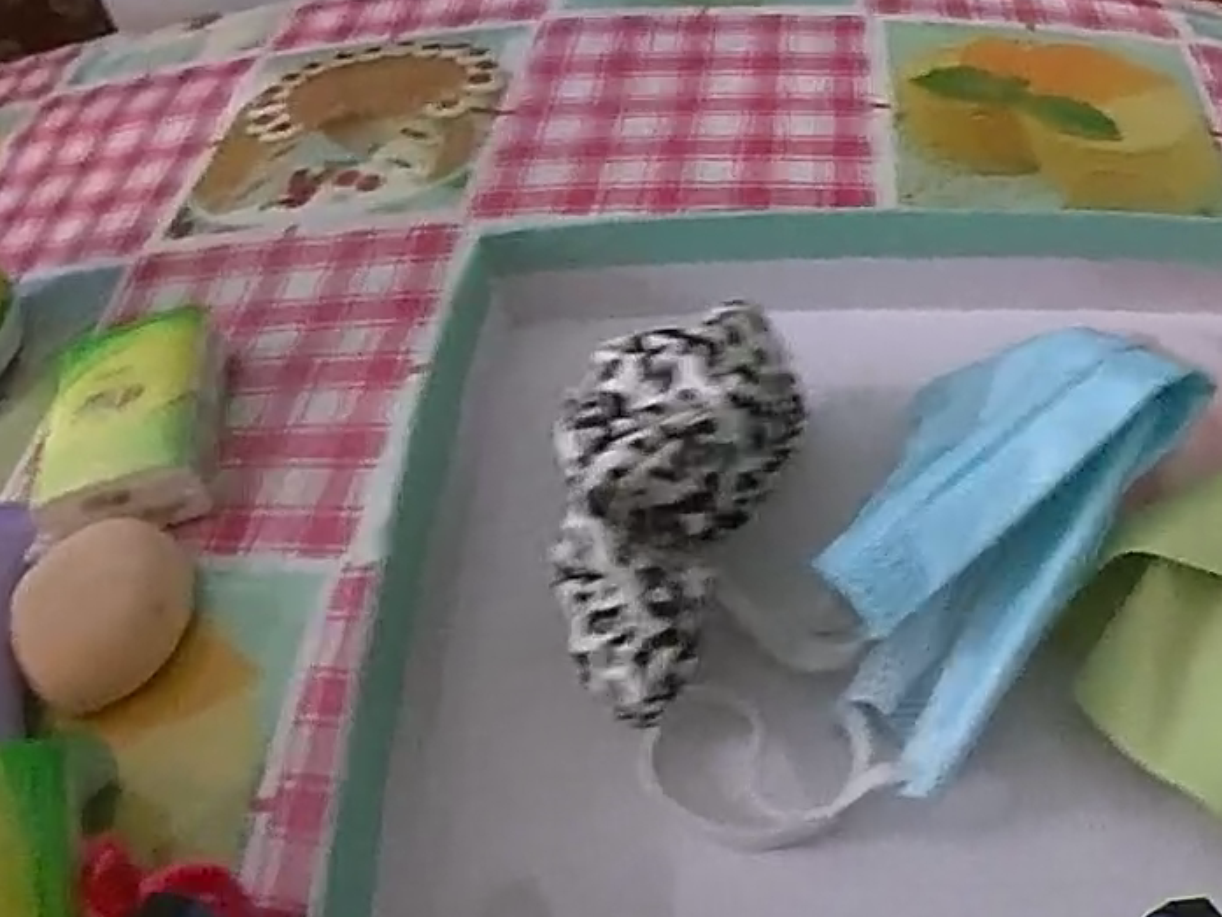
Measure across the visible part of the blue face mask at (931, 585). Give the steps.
Actual span ≈ 3.8 cm
Opposite edges: (845, 528), (1033, 653)
Span in pixels = √((1033 − 845)² + (653 − 528)²) = 226 px
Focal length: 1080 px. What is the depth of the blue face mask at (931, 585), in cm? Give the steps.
Distance from the camera = focal length × actual span / span in pixels = 1080 × 3.8 / 226 = 18.2 cm
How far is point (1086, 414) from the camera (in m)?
0.171
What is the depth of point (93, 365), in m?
0.266
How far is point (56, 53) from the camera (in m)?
0.434
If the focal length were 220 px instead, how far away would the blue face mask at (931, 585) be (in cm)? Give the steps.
Distance from the camera = focal length × actual span / span in pixels = 220 × 3.8 / 226 = 3.7 cm
